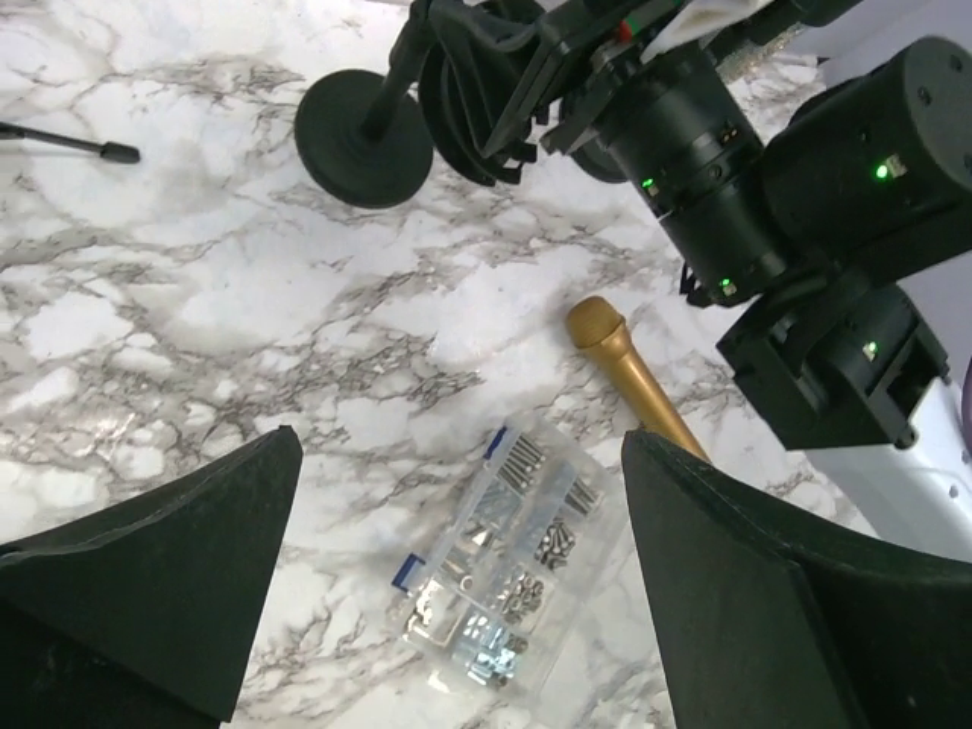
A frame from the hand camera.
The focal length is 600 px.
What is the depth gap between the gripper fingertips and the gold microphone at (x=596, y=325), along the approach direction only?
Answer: About 28.0 cm.
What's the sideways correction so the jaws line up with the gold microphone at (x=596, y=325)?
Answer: Right: 9.8 cm.
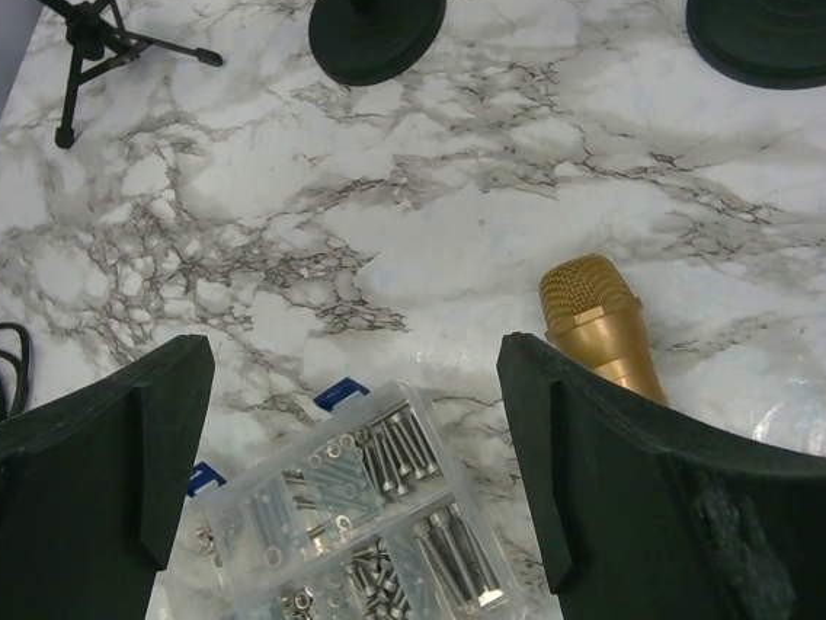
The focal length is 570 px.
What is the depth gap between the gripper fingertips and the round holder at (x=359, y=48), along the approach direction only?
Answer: About 31.5 cm.
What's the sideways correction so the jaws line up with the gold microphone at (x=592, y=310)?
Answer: Right: 10.9 cm.
